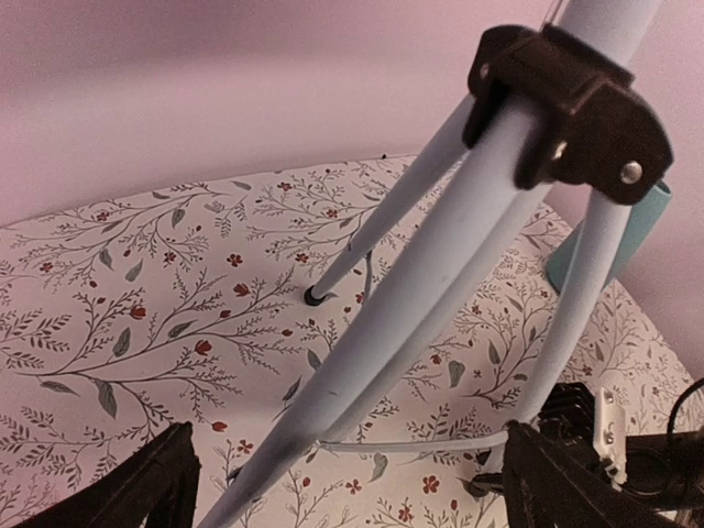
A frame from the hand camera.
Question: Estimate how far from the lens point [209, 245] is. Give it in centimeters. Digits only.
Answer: 39.0

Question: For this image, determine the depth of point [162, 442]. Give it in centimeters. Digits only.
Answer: 7.8

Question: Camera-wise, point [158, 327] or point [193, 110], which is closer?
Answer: point [158, 327]

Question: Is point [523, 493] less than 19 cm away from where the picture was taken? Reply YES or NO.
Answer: YES

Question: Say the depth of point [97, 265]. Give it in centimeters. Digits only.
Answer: 33.2

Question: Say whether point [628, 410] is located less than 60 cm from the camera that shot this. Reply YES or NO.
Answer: YES

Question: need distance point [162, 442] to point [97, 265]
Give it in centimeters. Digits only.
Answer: 33.6

